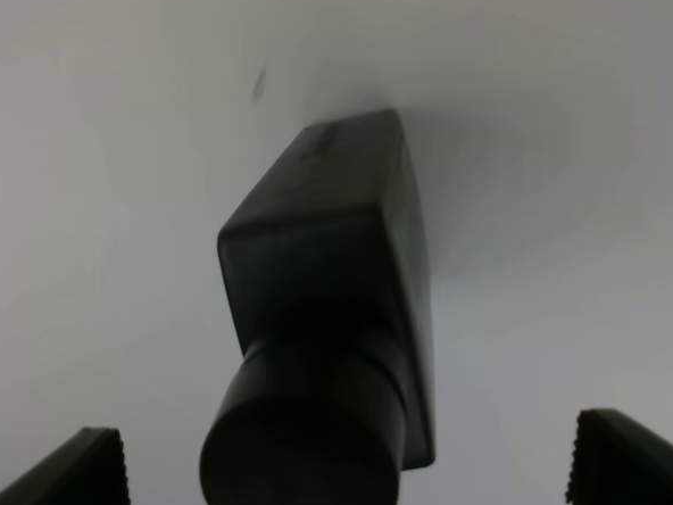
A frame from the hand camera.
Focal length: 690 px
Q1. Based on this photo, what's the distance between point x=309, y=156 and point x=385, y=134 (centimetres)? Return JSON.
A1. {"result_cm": 2.5}

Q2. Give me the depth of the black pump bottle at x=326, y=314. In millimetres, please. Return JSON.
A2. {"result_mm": 127}

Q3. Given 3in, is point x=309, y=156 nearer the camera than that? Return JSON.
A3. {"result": false}

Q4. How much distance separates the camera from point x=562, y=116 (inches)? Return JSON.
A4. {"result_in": 8.4}

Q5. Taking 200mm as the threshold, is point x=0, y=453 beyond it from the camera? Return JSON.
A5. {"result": true}

